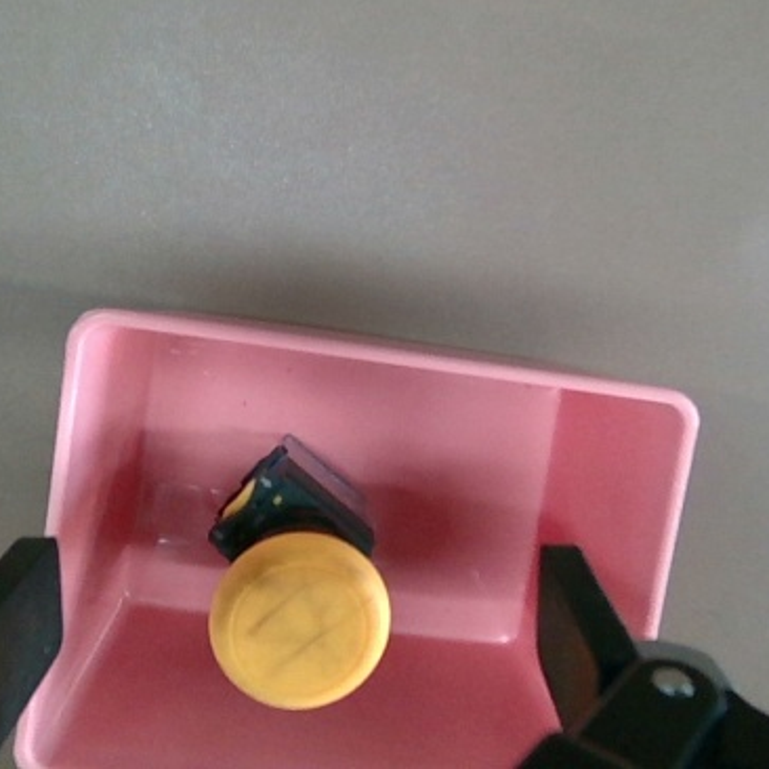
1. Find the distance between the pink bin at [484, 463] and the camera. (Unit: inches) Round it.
10
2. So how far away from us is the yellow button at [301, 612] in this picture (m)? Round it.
0.17
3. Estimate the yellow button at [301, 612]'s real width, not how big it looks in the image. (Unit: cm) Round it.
4
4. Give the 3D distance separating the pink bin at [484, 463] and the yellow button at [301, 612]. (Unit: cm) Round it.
10
